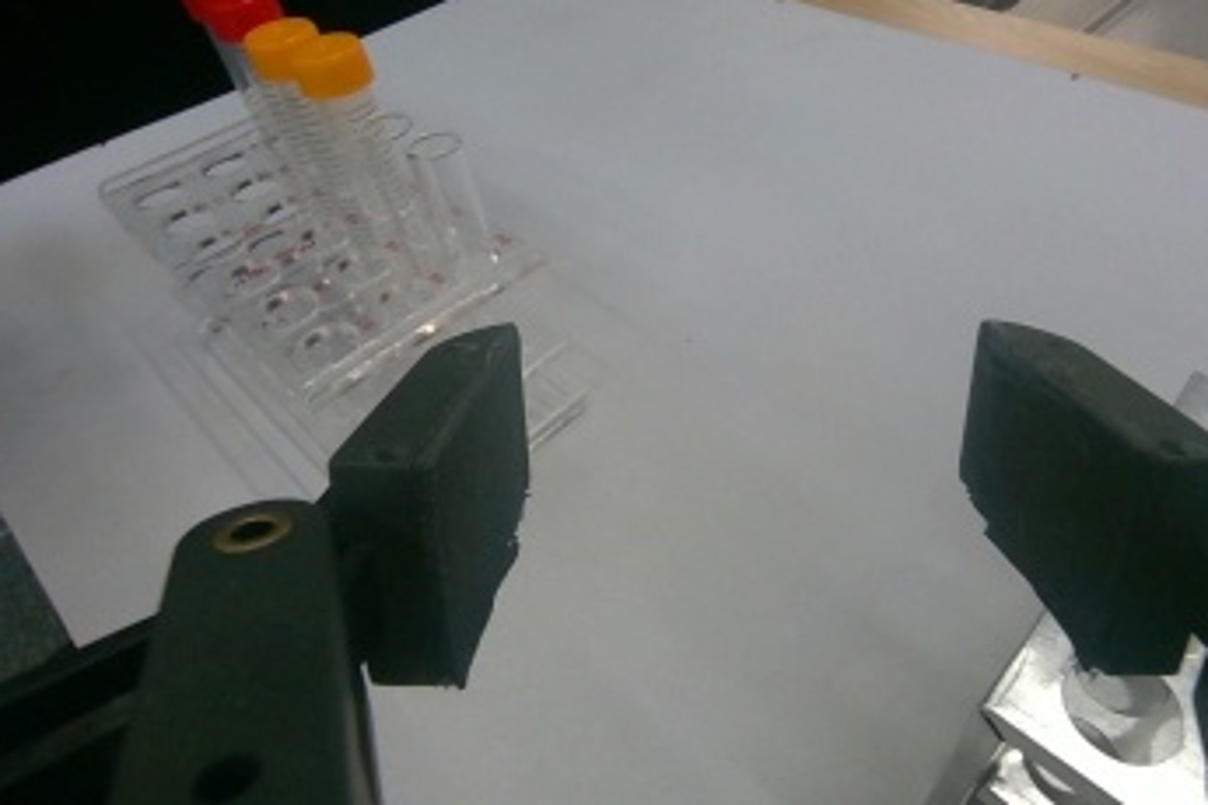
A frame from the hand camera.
> What does the orange cap at pixel <330, 64> measure across, in cm? Digits only.
1.9
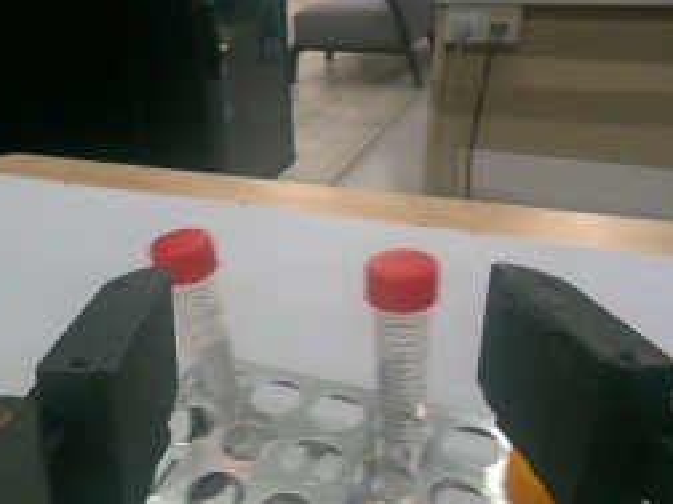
> What does the red cap at pixel <399, 268> measure across, in cm? Digits only.
1.8
